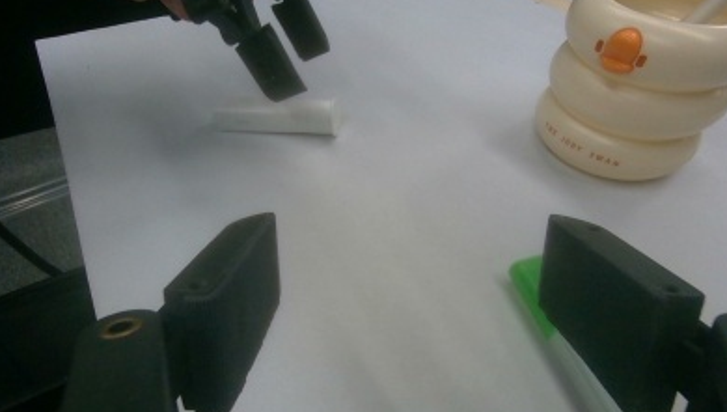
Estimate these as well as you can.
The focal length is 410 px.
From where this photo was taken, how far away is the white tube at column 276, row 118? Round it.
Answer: It's 11 inches away.
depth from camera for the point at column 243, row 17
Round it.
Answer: 8 inches or so.
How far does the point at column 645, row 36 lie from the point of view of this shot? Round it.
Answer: 8 inches or so.
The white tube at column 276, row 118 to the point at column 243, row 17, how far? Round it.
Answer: It's about 3 inches.
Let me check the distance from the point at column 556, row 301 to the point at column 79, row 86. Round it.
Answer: Roughly 16 inches in a straight line.
